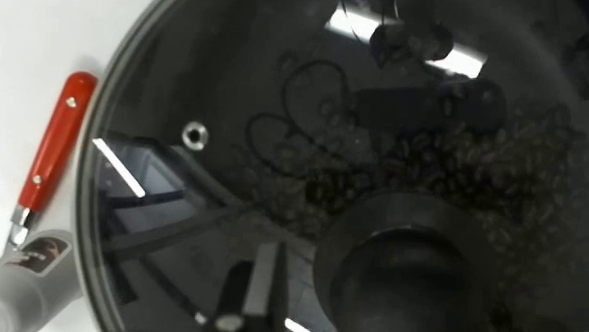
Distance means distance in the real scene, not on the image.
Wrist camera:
- point-to-point distance pixel (189, 85)–pixel (192, 10): 0.036 m
- measured distance pixel (184, 157) to pixel (53, 40): 0.120 m
- viewer distance to pixel (184, 157): 0.275 m
- viewer distance to pixel (53, 40): 0.338 m
- pixel (47, 149) z distance from camera: 0.345 m
- lens-to-pixel (38, 318) distance: 0.316 m
- pixel (192, 10) z-depth: 0.239 m
